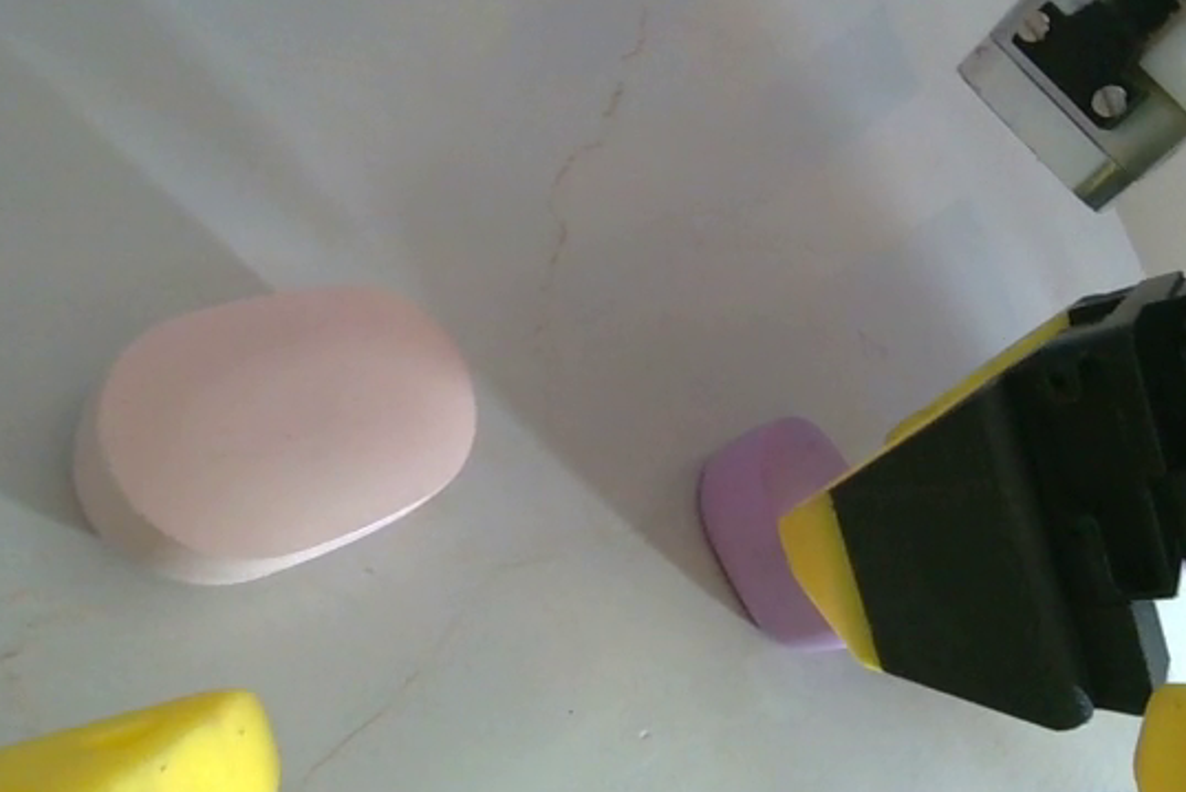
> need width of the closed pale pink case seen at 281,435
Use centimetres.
4 centimetres
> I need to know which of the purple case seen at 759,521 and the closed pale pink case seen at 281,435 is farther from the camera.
The purple case
